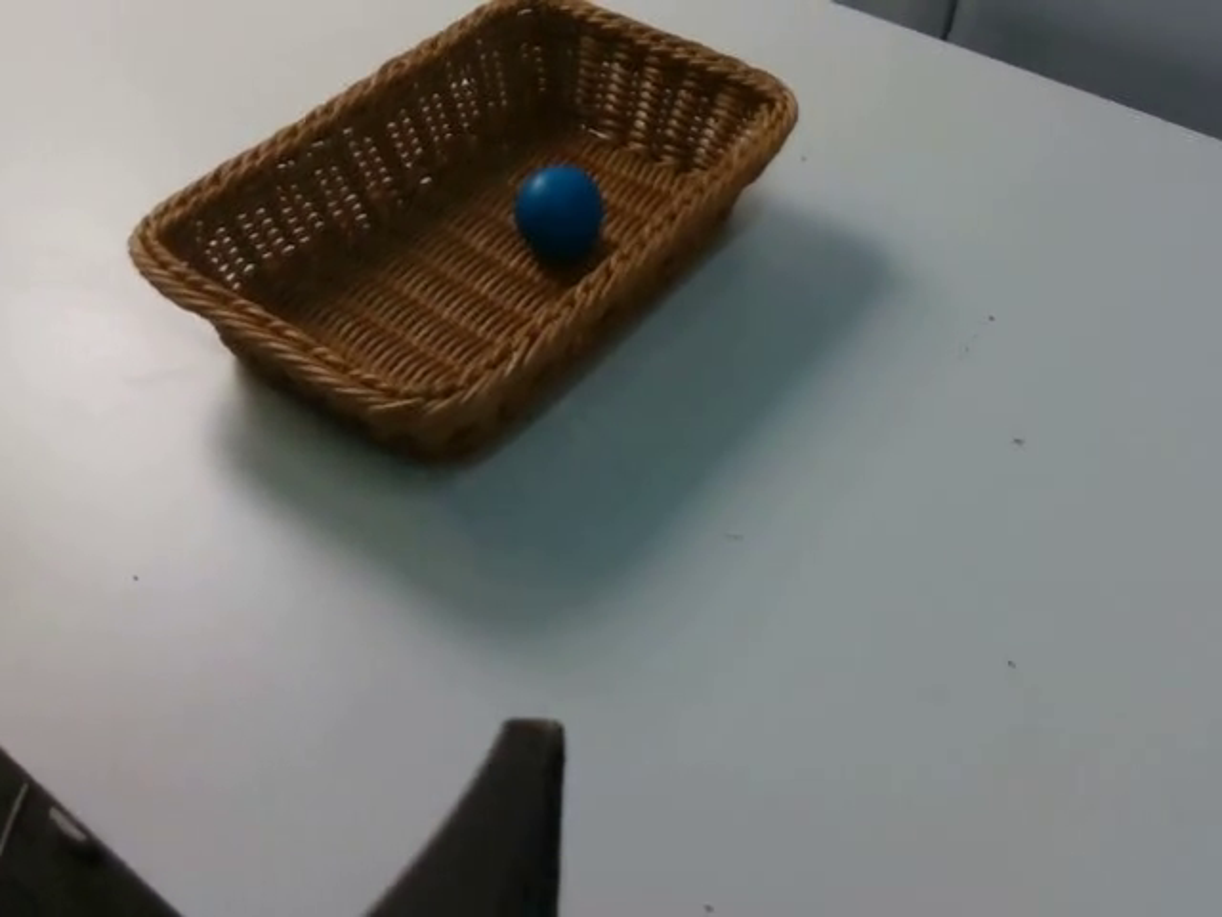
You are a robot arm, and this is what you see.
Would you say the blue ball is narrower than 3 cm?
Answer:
nope
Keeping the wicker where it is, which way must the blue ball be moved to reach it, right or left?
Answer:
left
